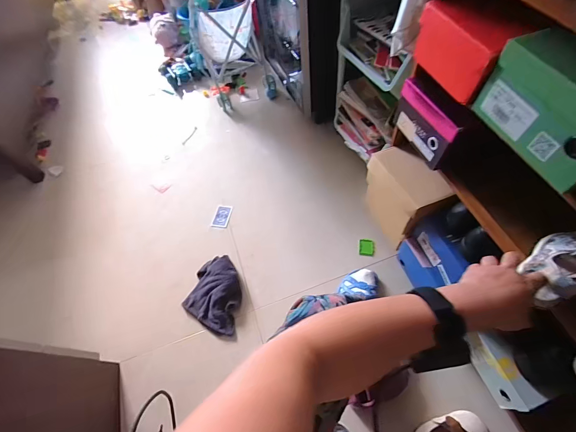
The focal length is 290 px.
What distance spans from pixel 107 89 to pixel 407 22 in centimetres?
156.8

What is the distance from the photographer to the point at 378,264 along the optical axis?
2.925 ft

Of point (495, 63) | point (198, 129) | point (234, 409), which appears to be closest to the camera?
point (234, 409)

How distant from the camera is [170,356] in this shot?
2.644 feet

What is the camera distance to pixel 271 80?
136.9 centimetres

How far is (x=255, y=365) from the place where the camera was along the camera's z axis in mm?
226

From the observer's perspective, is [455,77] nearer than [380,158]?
Yes

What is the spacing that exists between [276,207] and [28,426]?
74.9 centimetres

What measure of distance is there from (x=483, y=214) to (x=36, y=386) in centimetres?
91.6

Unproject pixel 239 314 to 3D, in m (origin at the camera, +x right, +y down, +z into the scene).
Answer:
(-0.140, 0.292, 0.853)

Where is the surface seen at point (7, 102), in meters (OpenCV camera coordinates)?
(-1.423, -0.578, 1.524)

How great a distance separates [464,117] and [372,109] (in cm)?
48.3

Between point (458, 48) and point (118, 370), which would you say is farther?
point (118, 370)

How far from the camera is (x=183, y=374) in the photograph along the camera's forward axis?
2.592 ft

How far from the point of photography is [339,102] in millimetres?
1043

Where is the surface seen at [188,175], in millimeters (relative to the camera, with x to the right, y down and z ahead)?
(-391, -162, 1154)

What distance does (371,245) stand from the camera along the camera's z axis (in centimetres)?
93.1

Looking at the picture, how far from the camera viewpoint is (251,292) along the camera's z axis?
87.9 cm

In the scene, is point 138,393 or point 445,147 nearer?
point 445,147

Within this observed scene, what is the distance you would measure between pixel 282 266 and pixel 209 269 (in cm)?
23.0

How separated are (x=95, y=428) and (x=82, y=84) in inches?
64.55

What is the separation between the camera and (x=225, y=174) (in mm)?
1144

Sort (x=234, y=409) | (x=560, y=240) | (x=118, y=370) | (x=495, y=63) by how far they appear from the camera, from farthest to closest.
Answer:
(x=118, y=370)
(x=560, y=240)
(x=495, y=63)
(x=234, y=409)
